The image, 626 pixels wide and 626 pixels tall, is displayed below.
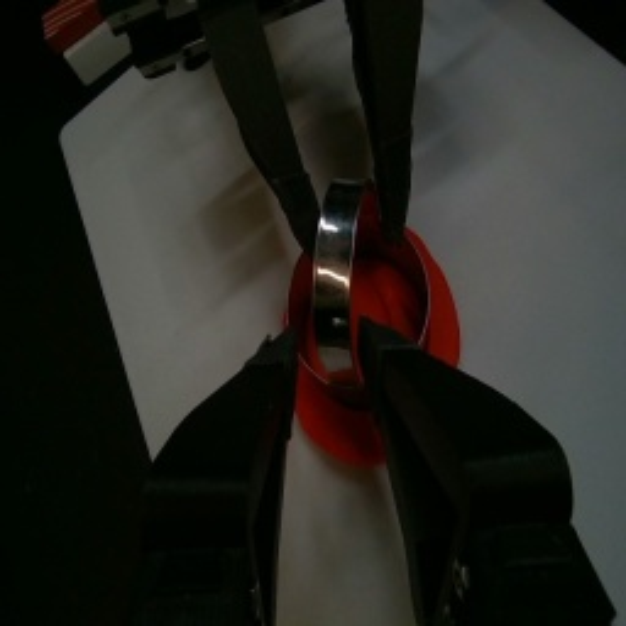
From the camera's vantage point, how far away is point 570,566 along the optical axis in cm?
6.6

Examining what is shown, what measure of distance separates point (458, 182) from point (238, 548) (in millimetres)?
151

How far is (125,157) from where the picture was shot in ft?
0.729

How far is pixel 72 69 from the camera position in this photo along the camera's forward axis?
0.257 m

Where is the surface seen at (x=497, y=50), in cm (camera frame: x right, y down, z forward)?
(9.3, -9.8, 18.7)

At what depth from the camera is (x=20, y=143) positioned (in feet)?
0.809

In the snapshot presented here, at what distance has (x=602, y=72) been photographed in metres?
0.172

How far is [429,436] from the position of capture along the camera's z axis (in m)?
0.089

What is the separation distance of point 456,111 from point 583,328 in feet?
0.305

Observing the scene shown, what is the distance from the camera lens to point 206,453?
0.078 meters

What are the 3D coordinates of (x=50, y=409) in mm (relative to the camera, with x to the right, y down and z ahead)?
(-127, 35, 185)

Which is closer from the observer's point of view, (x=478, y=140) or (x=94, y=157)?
(x=478, y=140)

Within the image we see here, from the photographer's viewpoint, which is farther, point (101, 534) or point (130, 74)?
point (130, 74)

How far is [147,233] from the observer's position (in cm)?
20.2

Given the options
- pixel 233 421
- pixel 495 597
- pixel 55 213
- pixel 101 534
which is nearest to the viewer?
pixel 495 597

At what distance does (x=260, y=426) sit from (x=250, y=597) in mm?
26

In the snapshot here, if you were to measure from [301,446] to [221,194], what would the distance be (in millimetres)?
107

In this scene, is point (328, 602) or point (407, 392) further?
point (328, 602)

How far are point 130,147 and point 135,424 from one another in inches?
4.90

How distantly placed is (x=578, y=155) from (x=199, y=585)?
0.188 m

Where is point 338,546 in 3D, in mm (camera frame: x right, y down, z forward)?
(11, 65, 141)

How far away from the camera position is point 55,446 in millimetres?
179

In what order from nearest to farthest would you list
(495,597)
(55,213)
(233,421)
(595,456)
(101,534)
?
1. (495,597)
2. (233,421)
3. (595,456)
4. (101,534)
5. (55,213)
